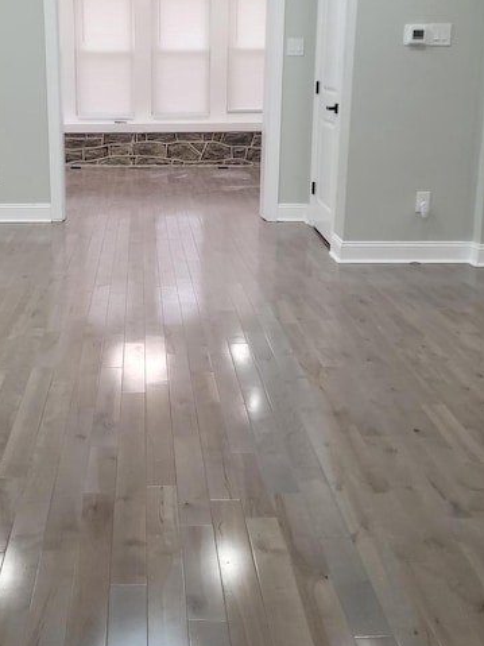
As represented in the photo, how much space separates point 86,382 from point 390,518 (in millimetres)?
1382

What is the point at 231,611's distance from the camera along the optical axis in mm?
1938

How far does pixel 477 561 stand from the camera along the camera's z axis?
2.19 meters

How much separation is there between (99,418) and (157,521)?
27.4 inches

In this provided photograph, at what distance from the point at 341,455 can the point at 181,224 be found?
12.9 feet

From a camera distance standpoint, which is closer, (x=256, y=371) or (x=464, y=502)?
(x=464, y=502)

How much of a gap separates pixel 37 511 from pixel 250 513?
625 mm

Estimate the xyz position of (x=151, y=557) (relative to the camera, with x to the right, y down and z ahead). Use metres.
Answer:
(-0.24, 0.62, 2.13)

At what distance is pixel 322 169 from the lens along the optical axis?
19.4 ft

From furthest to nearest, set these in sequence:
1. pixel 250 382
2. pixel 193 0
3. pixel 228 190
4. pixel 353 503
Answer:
pixel 193 0, pixel 228 190, pixel 250 382, pixel 353 503

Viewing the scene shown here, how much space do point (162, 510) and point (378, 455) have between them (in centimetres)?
80

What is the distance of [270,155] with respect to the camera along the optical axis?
6.28 m

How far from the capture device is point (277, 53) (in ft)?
19.7

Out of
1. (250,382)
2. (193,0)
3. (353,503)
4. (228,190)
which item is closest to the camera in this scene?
(353,503)

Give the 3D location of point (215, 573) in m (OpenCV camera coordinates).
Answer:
(-0.07, 0.64, 2.08)

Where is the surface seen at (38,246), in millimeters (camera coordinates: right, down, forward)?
(-1447, -545, 5427)

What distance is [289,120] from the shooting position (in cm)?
619

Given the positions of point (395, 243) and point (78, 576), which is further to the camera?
point (395, 243)

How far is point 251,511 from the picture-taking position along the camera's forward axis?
2.36 meters

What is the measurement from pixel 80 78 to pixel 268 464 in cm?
822

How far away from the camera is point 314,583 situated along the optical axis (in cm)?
206

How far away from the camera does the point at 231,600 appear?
198cm

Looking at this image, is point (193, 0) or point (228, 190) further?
point (193, 0)
